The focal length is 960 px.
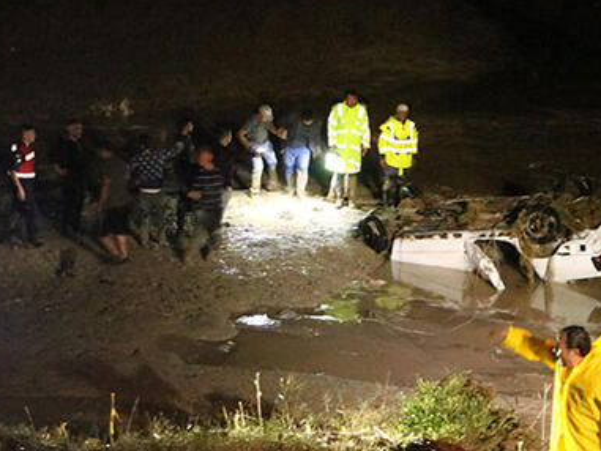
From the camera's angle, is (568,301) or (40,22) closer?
(568,301)

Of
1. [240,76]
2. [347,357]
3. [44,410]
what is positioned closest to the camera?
[44,410]

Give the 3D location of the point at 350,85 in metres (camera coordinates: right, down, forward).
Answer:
(1.39, -3.85, 26.60)

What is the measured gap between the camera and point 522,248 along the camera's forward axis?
40.6ft

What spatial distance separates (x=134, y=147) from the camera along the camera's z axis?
18.1 metres

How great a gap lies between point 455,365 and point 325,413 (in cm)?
209

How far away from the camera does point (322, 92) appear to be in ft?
84.1

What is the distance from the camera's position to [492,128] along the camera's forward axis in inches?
862

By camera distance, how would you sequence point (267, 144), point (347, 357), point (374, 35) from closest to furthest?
1. point (347, 357)
2. point (267, 144)
3. point (374, 35)

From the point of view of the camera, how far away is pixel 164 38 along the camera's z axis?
29.3 metres

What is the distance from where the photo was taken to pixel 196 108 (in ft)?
75.7

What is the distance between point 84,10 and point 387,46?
9763 millimetres

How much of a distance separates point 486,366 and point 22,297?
5363 mm

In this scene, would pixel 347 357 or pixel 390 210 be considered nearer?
pixel 347 357

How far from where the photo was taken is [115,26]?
29.8 m

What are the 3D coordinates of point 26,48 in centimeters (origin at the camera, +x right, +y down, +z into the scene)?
(-796, -515, 2754)

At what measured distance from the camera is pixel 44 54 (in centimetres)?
2732

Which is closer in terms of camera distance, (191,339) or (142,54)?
(191,339)

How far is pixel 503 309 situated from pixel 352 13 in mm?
22557

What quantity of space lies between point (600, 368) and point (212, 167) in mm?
7444

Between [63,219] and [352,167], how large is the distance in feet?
14.6

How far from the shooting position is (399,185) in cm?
1501

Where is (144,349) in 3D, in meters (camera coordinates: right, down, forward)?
(-1.63, 1.29, 9.94)
